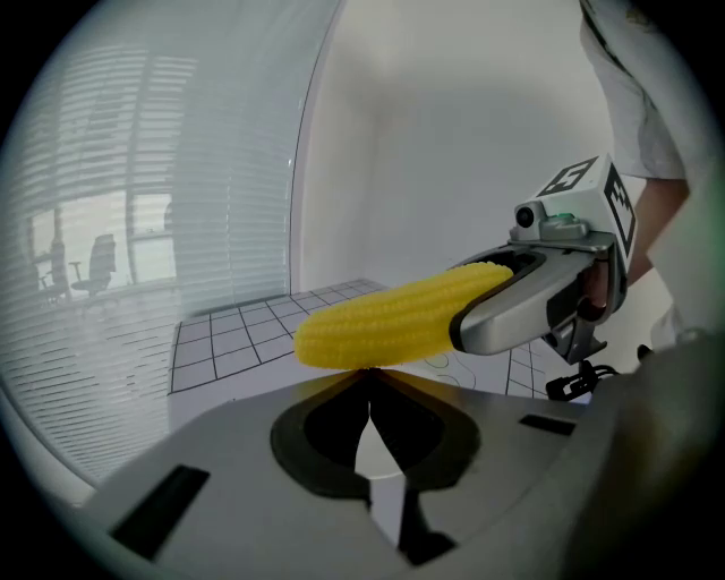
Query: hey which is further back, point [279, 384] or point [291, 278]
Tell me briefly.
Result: Comparing how far point [279, 384] and point [291, 278] are from the camera, the farther is point [291, 278].
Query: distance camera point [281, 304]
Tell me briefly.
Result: Point [281, 304] sits 40.4 cm from the camera.
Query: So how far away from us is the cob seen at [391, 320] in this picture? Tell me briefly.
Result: In camera coordinates, the cob seen at [391, 320] has a depth of 8.6 cm.
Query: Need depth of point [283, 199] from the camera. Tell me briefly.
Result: Point [283, 199] lies at roughly 38.6 cm from the camera.
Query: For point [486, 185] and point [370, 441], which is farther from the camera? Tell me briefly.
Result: Of point [486, 185] and point [370, 441], the more remote from the camera is point [486, 185].
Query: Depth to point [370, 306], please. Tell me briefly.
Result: From the lens, point [370, 306] is about 10.8 cm away.
